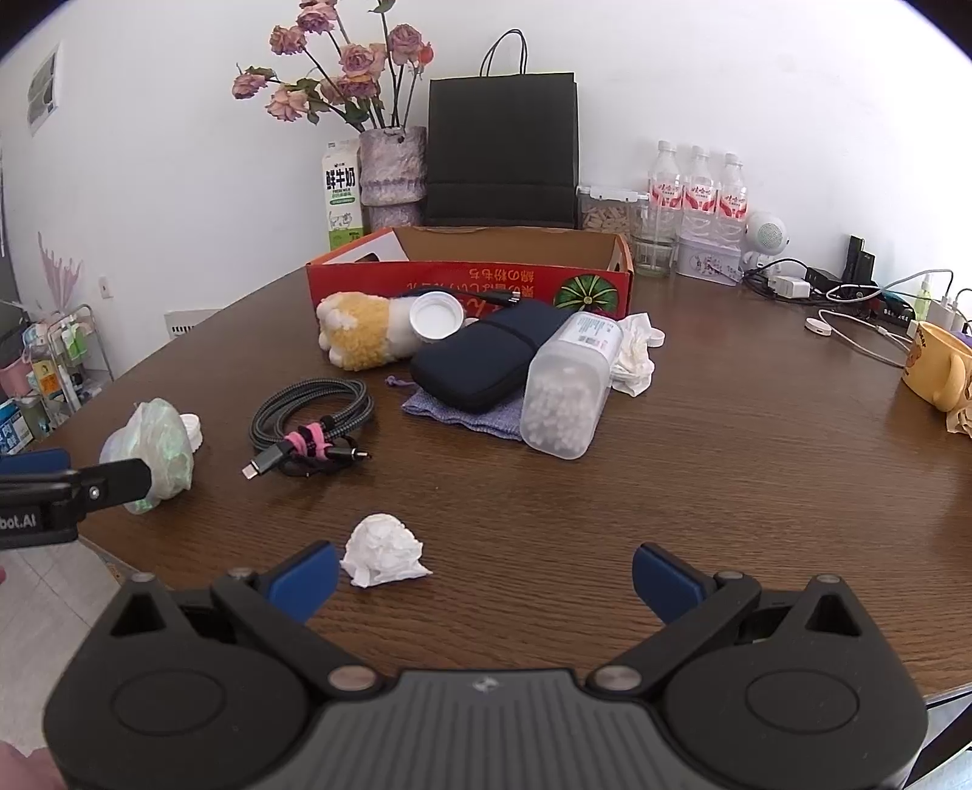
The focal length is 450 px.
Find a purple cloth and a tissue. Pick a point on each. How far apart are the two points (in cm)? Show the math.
Purple cloth: at (501, 420), depth ≈ 29.1 cm
Tissue: at (383, 550), depth ≈ 19.2 cm
Difference in the image plane ≈ 8.2 cm
Depth difference = 29.1 - 19.2 = 9.9 cm
Total distance = √(difference in the image plane² + depth difference²) = √(8.2² + 9.9²) = 12.9 cm
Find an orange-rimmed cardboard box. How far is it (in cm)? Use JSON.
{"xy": [571, 270], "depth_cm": 37.7}
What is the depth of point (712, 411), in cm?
31.4
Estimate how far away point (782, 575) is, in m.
0.188
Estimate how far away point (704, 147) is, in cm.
62.5
